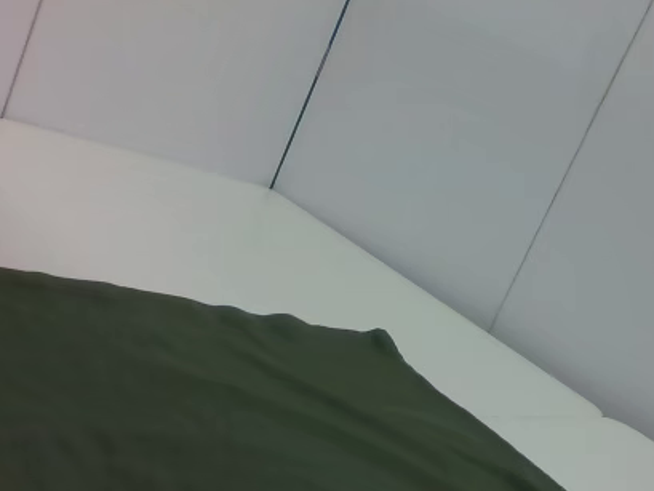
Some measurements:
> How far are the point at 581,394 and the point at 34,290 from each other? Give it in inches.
Close to 23.8 in.
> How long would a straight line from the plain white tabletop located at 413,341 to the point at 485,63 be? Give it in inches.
15.2 in
